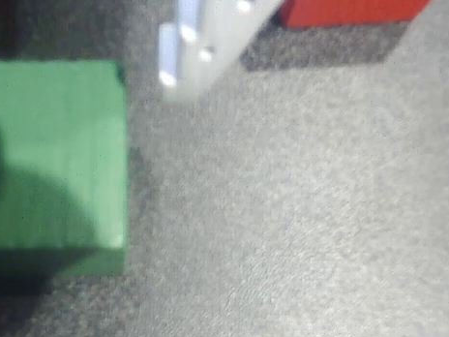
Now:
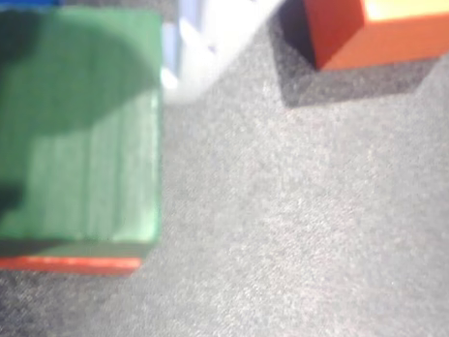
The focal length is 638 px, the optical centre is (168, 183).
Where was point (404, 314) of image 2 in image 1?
out of view
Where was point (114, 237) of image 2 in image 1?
moved
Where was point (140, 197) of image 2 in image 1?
moved
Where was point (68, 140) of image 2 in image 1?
moved
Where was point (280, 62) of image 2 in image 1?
out of view
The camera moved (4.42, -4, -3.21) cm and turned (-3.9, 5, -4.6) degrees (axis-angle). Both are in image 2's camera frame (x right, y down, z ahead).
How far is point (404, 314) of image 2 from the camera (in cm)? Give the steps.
In image 1: out of view, so can't triangulate
Depth ≈ 15.0 cm
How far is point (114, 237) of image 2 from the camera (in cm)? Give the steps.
In image 1: it moved, so can't triangulate
Depth ≈ 9.2 cm
